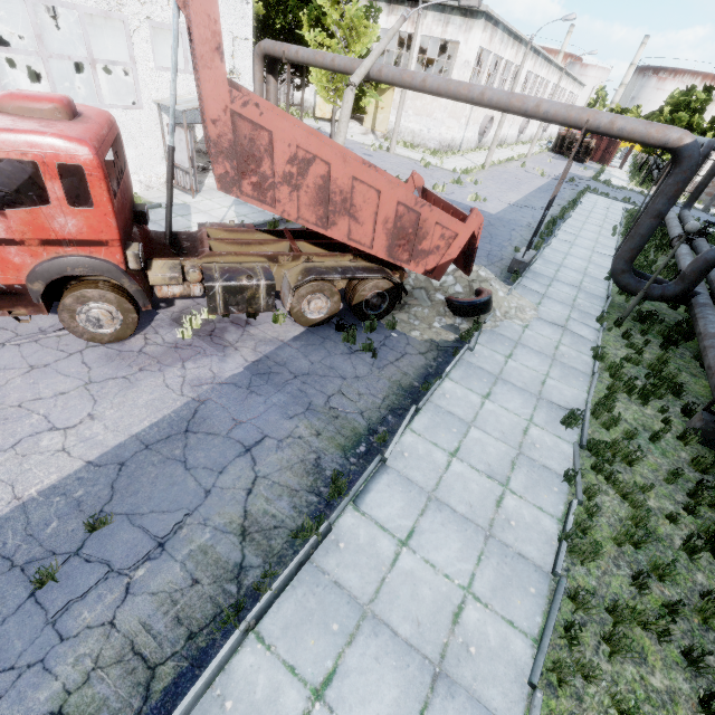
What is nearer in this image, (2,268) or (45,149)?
(45,149)

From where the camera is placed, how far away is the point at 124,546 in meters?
4.58

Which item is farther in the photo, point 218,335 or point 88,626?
point 218,335

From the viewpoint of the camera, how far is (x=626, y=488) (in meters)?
6.73

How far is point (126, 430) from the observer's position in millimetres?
5898

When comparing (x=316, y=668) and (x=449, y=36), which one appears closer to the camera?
(x=316, y=668)

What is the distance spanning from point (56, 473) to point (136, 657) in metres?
2.86

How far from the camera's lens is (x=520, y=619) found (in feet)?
15.5

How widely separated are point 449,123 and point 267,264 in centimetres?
3227

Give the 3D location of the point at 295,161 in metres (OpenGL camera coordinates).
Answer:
(-1.07, 3.39, -6.18)

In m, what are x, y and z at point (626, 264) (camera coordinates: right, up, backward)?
(8.94, 3.10, -11.90)

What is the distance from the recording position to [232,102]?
5.36m

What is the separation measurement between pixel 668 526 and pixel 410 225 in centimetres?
742

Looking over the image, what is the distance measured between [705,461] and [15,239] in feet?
43.0

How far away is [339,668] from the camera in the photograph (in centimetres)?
405

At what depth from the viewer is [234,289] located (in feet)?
23.9

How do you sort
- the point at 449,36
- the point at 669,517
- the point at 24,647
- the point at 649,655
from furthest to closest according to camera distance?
the point at 449,36 → the point at 669,517 → the point at 649,655 → the point at 24,647

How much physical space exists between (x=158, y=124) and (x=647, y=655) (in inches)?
751

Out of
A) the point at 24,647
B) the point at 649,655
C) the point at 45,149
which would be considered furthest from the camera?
the point at 45,149

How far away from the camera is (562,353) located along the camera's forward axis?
10055 mm

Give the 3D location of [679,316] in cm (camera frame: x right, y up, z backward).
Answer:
(1218, 154, -1351)

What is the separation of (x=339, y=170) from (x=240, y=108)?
72.5 inches

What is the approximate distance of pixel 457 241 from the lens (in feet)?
28.1
